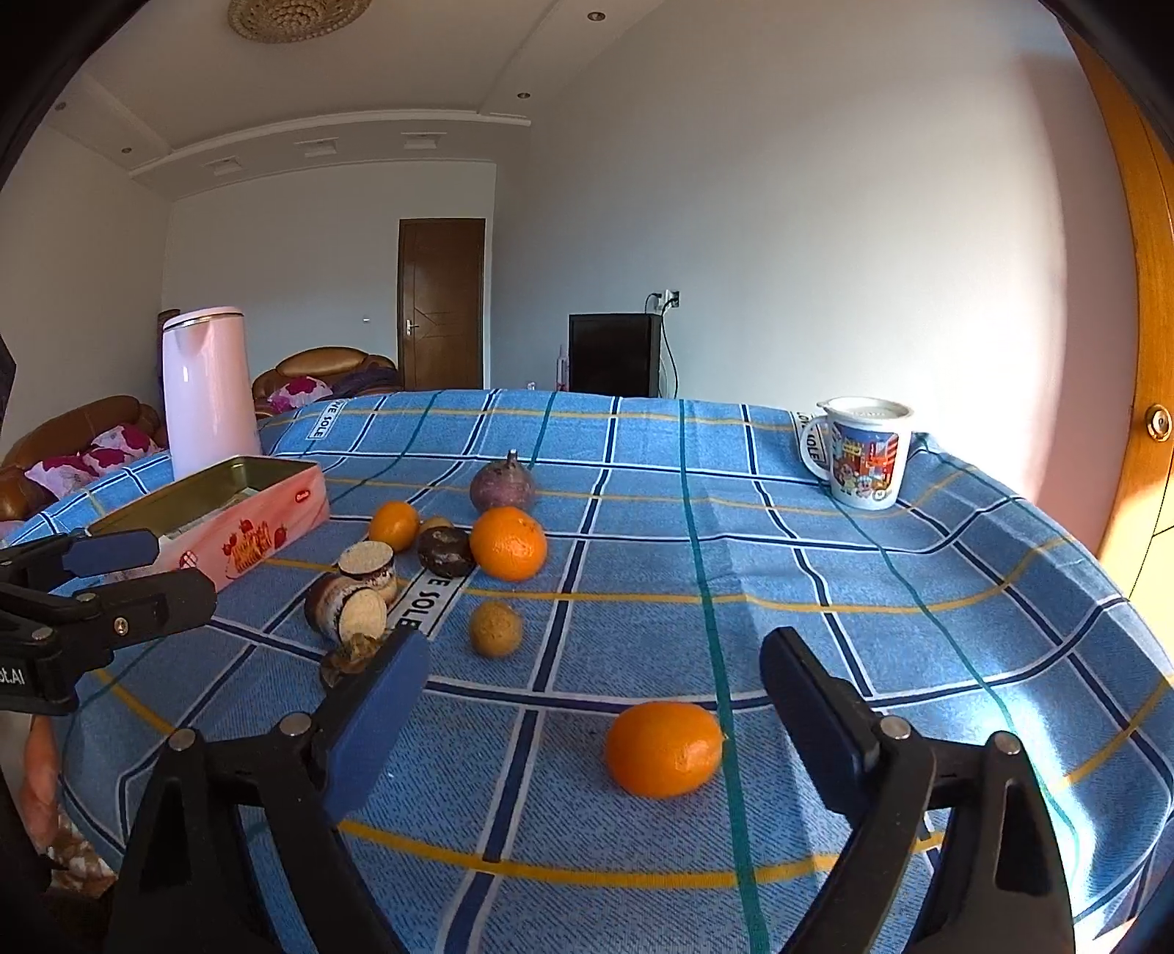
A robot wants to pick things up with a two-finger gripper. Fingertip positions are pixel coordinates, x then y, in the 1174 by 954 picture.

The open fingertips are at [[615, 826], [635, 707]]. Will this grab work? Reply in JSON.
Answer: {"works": true}

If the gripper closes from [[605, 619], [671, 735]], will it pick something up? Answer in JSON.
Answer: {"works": false, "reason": "finger_hits_object"}

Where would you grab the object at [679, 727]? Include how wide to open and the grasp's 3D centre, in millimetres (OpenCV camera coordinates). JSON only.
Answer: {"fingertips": [[605, 837], [673, 699]], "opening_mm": 69, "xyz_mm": [18, 90, 141]}

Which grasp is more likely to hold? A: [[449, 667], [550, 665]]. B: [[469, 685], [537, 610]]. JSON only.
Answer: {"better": "B", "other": "slips"}

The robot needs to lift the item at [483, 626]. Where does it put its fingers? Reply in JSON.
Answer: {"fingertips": [[449, 644], [543, 636]]}

